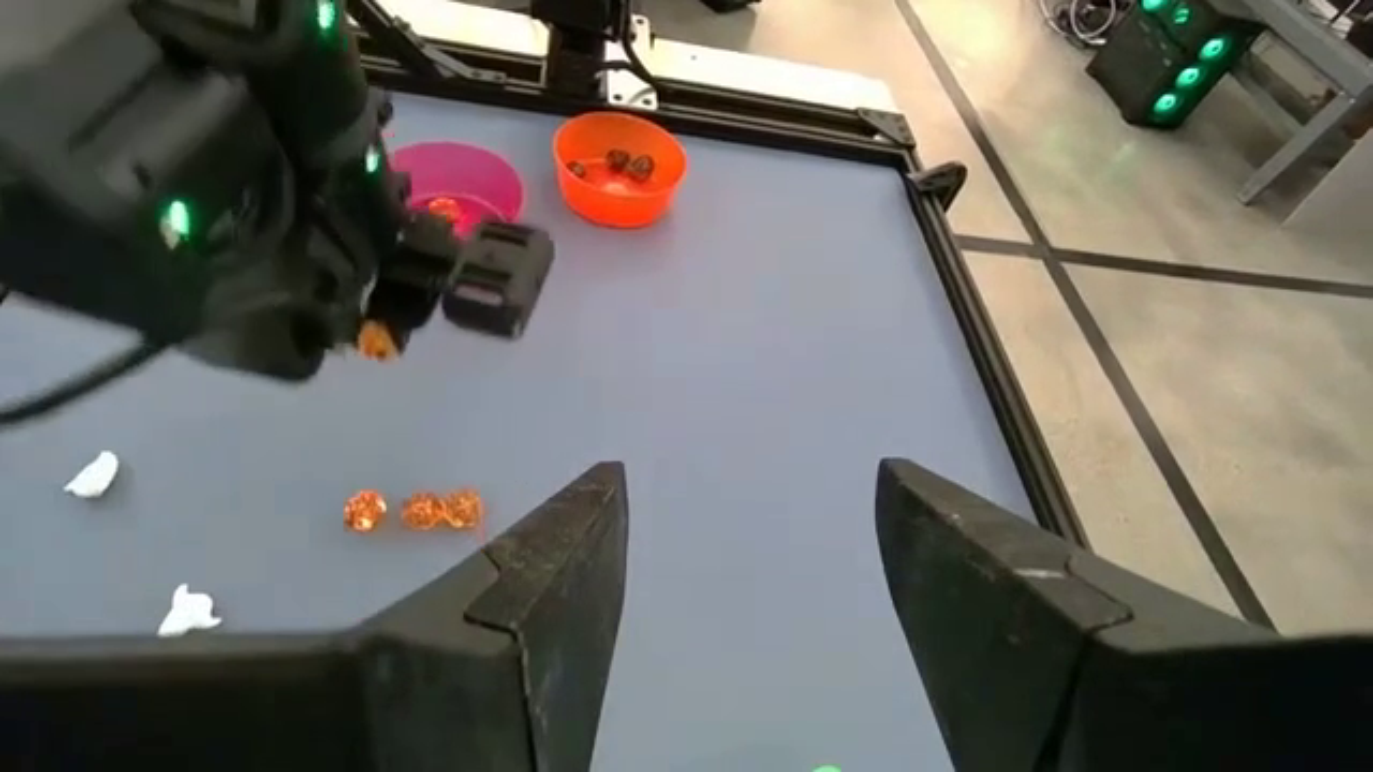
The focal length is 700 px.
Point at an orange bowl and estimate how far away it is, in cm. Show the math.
Position in the image: (623, 200)
Endpoints: (558, 169), (685, 169)
Size in the image = 685 − 558 = 127 px
Physical size ≈ 11.5 cm
Distance = focal length × physical size ÷ size in the image = 700 × 11.5 ÷ 127 = 63.4 cm
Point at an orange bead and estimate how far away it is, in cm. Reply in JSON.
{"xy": [365, 511], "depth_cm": 40.4}
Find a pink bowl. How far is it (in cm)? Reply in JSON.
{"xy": [460, 172], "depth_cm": 57.6}
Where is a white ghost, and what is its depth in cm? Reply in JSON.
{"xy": [89, 485], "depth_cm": 38.0}
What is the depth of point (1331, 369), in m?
2.187
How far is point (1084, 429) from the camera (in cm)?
178.2
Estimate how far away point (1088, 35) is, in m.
3.357
